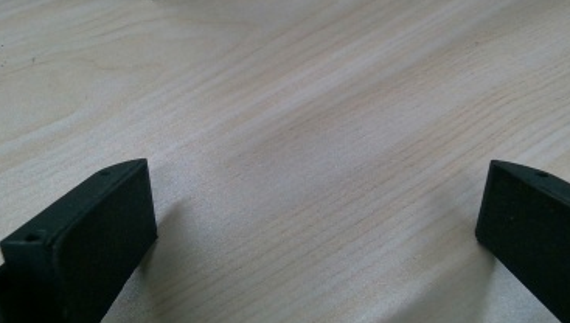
What is the depth value of point (232, 75)?
Options: 0.266 m | 0.714 m | 0.162 m | 0.436 m
=> 0.162 m
If I'm looking through this camera, how far away is point (215, 292)?
Options: 0.119 m | 0.058 m | 0.028 m
=> 0.119 m
Give me the depth of point (255, 53).
Options: 0.169 m | 0.299 m
=> 0.169 m
Distance to point (199, 176) exceeds distance to point (157, 314) by how much?
=> 0.023 m
